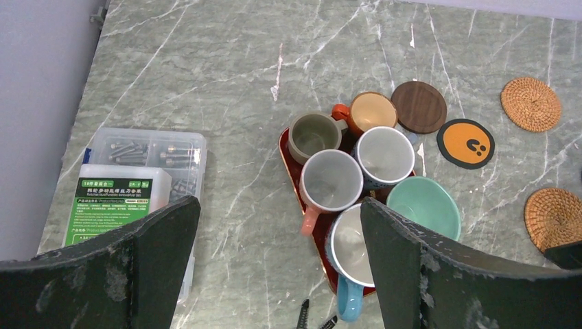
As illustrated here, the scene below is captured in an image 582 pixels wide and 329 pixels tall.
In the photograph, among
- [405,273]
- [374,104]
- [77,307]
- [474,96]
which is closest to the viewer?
[77,307]

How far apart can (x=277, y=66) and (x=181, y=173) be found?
8.93 inches

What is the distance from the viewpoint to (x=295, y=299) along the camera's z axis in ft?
1.21

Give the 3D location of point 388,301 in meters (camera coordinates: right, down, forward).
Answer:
(0.036, 0.049, 0.106)

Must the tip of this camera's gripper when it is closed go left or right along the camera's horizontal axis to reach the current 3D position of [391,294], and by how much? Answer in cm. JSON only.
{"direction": "right", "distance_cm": 4.2}

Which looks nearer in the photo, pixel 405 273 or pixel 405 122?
pixel 405 273

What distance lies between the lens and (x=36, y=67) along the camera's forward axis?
370 mm

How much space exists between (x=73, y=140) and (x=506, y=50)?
0.71m

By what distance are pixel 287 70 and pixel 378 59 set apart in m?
0.15

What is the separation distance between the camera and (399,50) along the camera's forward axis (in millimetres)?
493

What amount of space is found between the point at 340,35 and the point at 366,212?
43.1cm

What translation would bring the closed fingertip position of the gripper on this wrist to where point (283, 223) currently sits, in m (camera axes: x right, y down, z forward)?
(-0.003, 0.058, 0.246)

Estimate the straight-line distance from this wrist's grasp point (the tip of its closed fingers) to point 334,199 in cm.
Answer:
24.5

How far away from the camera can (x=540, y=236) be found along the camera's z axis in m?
0.42

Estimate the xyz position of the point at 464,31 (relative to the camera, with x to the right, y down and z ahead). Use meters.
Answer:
(0.308, -0.237, 0.517)

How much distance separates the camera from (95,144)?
36.1 centimetres

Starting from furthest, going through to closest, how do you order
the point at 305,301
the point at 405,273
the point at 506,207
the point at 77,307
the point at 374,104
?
the point at 506,207, the point at 374,104, the point at 305,301, the point at 405,273, the point at 77,307

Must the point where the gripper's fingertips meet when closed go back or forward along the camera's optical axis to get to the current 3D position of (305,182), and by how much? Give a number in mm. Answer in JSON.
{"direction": "forward", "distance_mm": 190}

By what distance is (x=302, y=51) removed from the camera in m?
0.48

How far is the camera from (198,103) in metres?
0.44

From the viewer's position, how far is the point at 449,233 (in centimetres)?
35.4

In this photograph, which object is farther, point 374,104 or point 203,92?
point 203,92

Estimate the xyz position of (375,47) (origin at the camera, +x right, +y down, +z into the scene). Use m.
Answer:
(0.142, -0.198, 0.491)

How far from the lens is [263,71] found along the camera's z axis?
0.46 metres

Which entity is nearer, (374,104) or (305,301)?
(305,301)

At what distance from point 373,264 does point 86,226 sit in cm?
29.1

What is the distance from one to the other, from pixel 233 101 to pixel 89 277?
39.4cm
